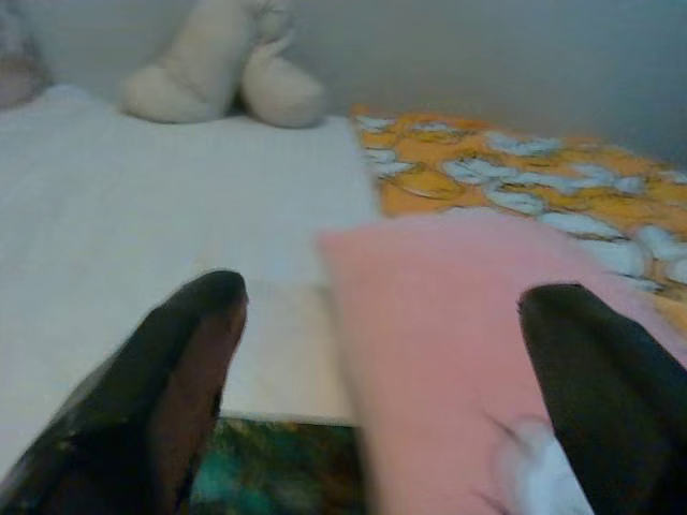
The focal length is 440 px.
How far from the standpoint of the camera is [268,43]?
38.36 inches

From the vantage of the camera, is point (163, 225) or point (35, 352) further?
point (163, 225)

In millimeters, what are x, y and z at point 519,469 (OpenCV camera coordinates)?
(77, 94, 198)

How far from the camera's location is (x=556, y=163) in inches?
38.22

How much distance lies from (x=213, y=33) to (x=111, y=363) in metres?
1.030

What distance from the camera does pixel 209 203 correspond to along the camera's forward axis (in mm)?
653

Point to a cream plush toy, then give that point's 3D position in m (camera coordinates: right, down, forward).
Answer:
[220, 64], at (-0.278, -0.426, 0.956)

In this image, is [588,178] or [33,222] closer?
[33,222]

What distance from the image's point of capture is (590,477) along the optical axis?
76 millimetres

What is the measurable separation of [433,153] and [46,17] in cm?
95.2

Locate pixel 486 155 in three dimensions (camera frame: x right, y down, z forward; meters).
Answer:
(0.302, -0.228, 0.958)

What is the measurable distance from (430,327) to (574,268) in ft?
0.443

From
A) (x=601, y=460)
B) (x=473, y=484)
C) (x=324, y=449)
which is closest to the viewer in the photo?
(x=601, y=460)

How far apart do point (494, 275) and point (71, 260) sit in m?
0.456

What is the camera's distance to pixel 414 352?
263mm

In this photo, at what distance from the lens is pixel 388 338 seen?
28.5cm

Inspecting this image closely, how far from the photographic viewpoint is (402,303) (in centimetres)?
30.2

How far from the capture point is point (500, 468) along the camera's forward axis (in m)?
0.199
